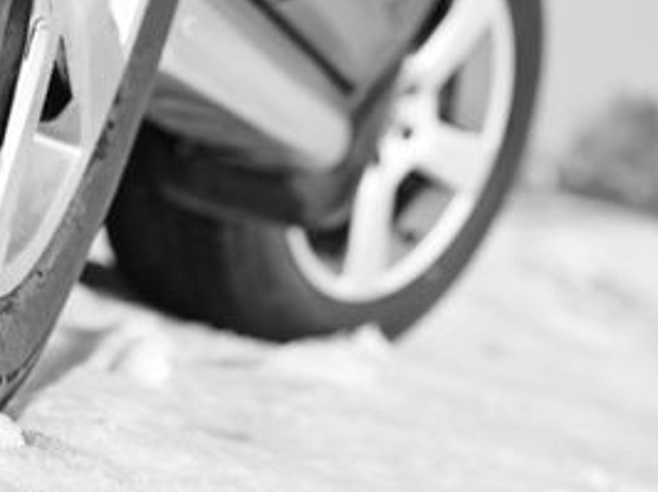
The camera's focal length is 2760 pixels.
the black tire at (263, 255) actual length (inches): 21.9
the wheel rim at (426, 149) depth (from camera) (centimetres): 348.7
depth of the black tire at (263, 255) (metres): 3.301
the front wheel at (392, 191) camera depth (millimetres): 3454
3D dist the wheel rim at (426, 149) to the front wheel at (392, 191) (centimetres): 7.8
